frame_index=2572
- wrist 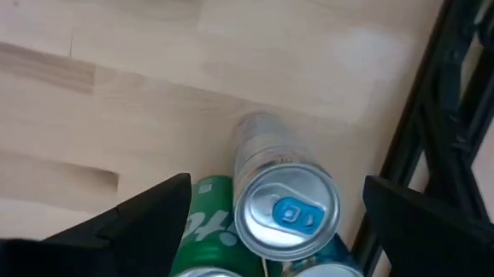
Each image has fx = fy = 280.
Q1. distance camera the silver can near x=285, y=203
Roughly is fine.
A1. 13 centimetres

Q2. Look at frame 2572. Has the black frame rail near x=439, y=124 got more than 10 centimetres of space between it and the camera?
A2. yes

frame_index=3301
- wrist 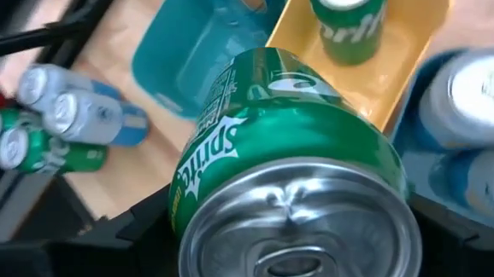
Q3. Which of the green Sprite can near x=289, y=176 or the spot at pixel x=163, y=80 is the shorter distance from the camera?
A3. the green Sprite can near x=289, y=176

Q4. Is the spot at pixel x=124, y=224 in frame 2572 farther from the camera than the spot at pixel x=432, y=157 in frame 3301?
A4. no

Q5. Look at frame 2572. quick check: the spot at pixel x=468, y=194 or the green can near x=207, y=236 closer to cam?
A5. the green can near x=207, y=236

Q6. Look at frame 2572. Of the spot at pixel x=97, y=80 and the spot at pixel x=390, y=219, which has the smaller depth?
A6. the spot at pixel x=390, y=219

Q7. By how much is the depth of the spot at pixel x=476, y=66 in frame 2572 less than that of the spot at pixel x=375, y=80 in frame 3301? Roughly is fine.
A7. 6 centimetres

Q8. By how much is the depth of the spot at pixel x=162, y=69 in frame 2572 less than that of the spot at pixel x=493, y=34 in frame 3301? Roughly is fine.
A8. 4 centimetres

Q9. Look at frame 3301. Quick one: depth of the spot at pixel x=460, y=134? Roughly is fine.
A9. 19 centimetres

